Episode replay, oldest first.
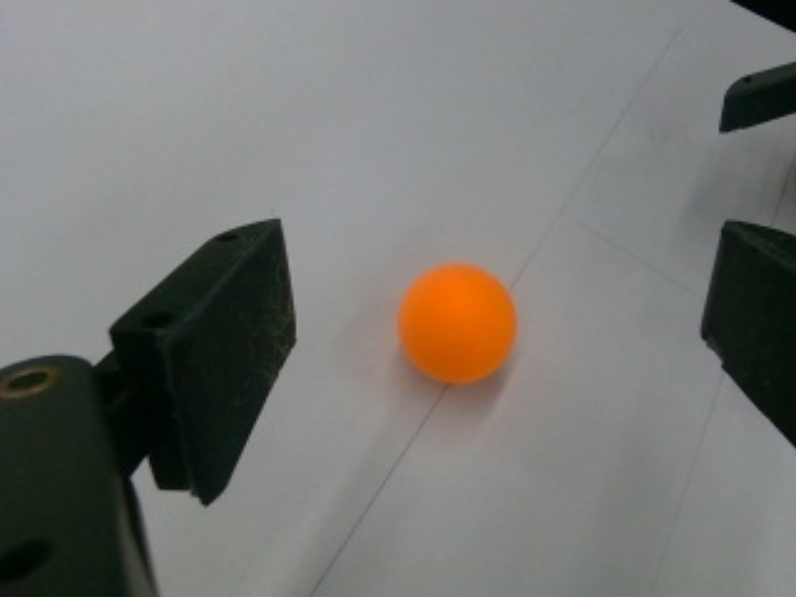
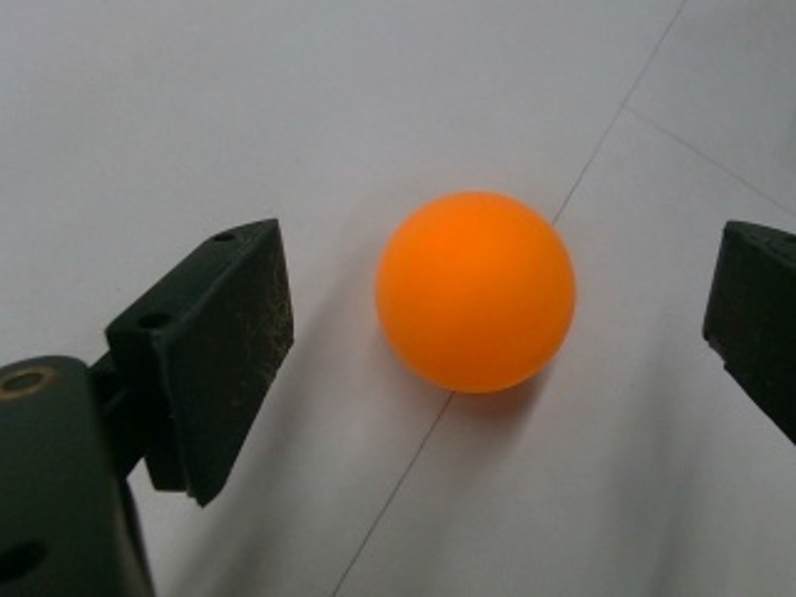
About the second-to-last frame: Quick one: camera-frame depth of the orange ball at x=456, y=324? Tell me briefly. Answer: Depth: 16.6 centimetres.
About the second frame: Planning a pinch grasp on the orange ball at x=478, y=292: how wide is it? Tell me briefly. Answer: 3.7 centimetres wide.
